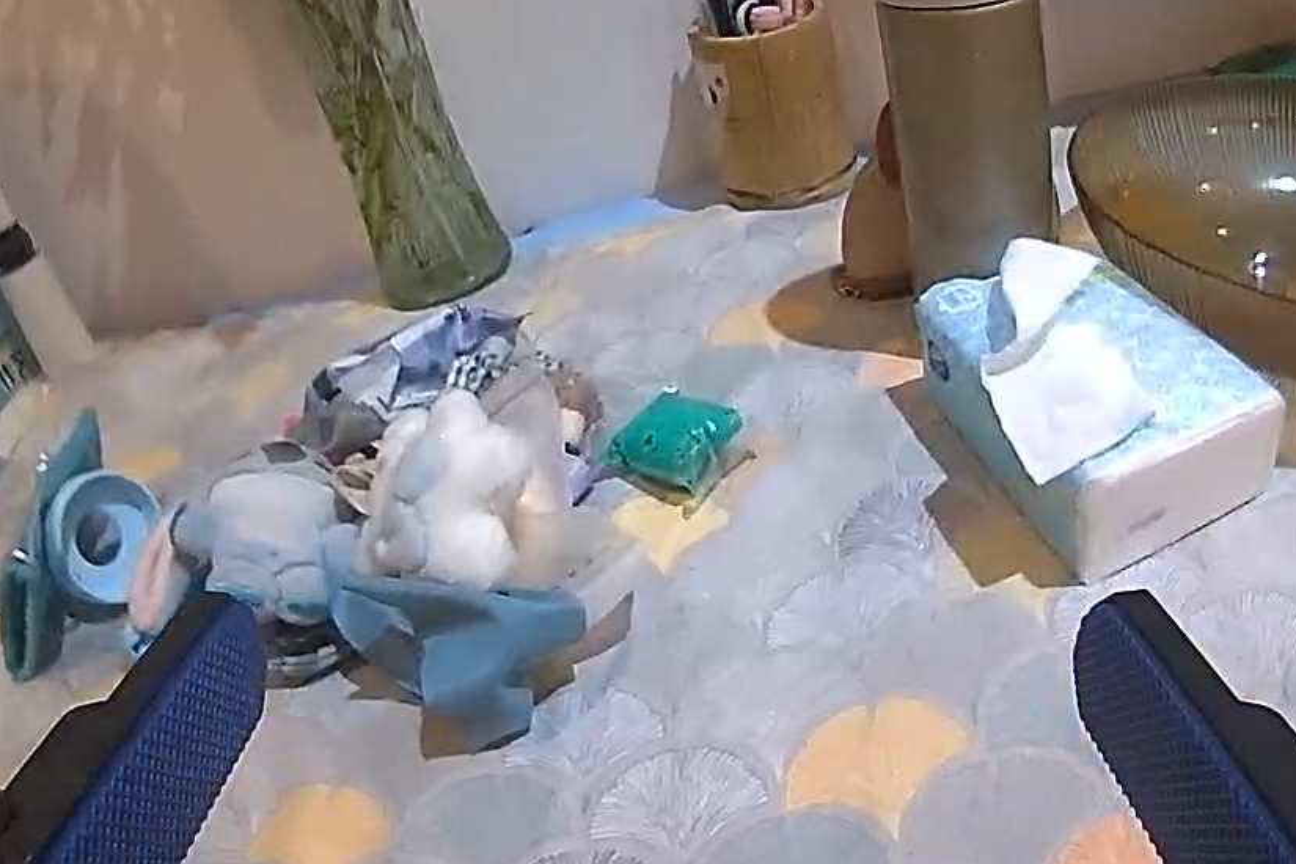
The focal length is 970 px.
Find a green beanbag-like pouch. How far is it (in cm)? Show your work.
Location: (677, 435)
Opposite edges: (621, 427), (733, 464)
Span in the image = sqrt((733 - 621)^2 + (464 - 427)^2) = 118 px
Physical span ≈ 5.0 cm
Depth = focal length * physical span / span in the image = 970 * 5.0 / 118 = 41.1 cm
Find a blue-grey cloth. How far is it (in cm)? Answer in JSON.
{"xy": [481, 648], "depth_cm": 29.6}
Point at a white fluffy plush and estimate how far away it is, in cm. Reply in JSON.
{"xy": [453, 475], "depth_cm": 31.9}
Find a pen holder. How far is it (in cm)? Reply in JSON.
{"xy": [772, 113], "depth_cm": 57.7}
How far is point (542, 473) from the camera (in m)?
0.36
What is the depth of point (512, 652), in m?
0.29
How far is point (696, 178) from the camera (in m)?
0.69
